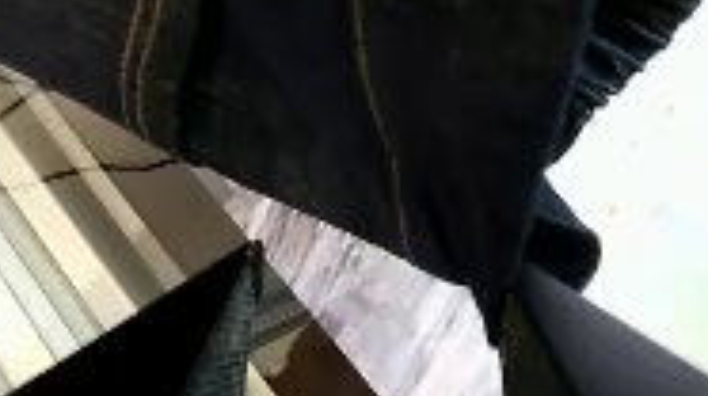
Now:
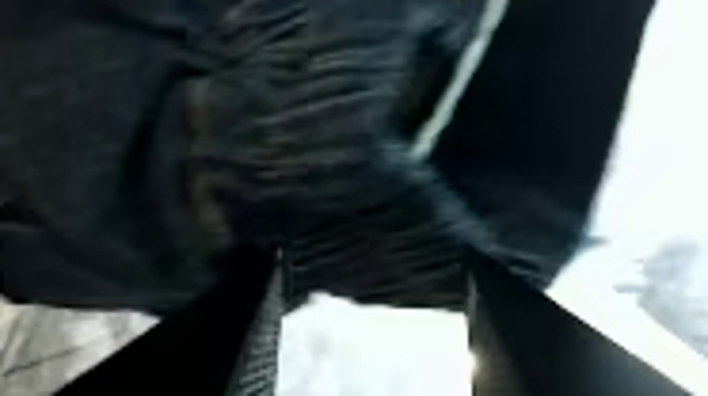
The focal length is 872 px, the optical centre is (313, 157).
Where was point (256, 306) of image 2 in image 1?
on the gripper
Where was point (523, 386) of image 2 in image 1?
on the gripper
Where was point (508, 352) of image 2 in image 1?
on the gripper
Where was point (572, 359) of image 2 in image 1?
on the gripper
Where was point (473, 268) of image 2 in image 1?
moved
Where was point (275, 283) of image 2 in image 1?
on the gripper
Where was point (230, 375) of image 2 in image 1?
on the gripper
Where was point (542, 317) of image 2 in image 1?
on the gripper
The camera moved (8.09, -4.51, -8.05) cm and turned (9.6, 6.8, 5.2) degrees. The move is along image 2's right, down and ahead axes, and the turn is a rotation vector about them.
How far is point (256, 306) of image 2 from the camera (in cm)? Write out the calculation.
Same point in image 1: it moves with the camera, so can't triangulate
Depth by eye ≈ 13.9 cm
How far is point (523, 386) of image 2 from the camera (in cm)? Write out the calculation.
Same point in image 1: it moves with the camera, so can't triangulate
Depth by eye ≈ 13.1 cm
